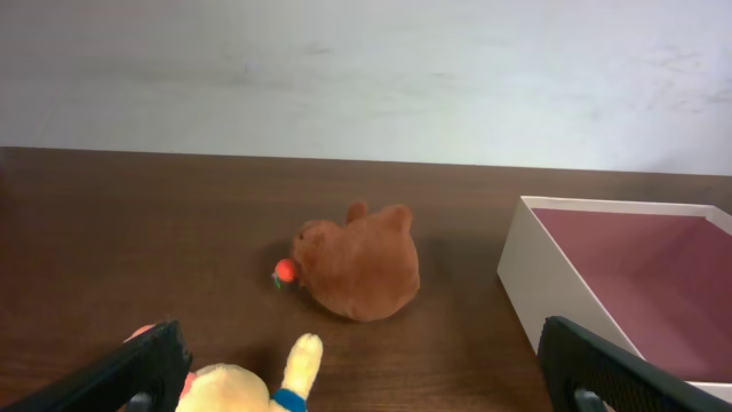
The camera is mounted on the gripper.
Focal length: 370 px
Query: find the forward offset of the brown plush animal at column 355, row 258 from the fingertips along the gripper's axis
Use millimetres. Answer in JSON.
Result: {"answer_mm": 179}
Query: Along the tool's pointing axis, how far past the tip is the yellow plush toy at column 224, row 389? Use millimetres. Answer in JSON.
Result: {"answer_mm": 63}
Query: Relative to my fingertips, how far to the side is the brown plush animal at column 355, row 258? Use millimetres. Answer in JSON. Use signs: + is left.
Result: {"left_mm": 9}
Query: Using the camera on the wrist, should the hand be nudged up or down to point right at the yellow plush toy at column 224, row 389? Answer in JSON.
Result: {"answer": "down"}
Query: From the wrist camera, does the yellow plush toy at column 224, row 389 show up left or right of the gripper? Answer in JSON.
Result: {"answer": "left"}
